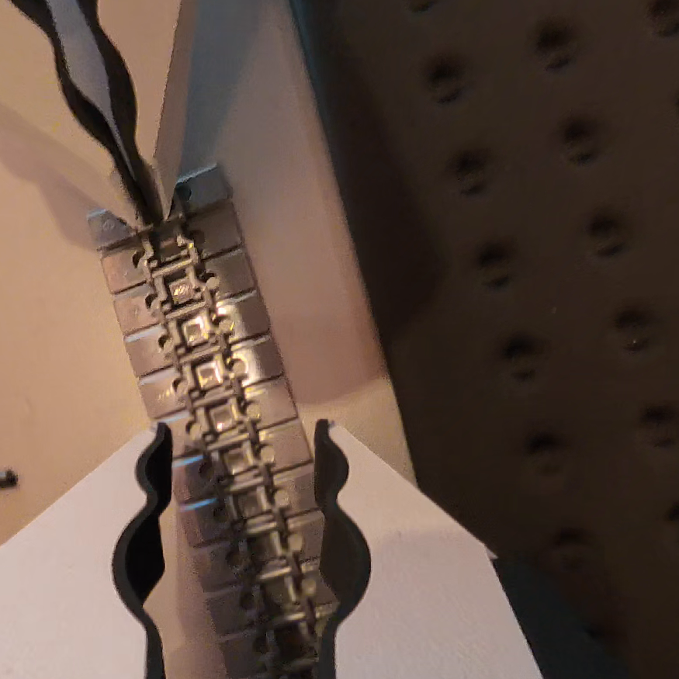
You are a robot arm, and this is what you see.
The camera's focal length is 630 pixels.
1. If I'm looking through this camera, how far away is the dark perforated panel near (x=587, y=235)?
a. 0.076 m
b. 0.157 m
b. 0.157 m
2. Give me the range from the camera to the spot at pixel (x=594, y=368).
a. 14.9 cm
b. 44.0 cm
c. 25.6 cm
a. 14.9 cm
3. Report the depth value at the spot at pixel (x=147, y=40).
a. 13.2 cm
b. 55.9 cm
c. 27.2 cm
a. 13.2 cm
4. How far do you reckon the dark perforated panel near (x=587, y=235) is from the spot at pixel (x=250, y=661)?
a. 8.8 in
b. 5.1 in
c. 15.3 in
b. 5.1 in
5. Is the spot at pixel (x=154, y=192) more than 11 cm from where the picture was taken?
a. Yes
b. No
a. Yes
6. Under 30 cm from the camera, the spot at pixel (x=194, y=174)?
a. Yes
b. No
a. Yes
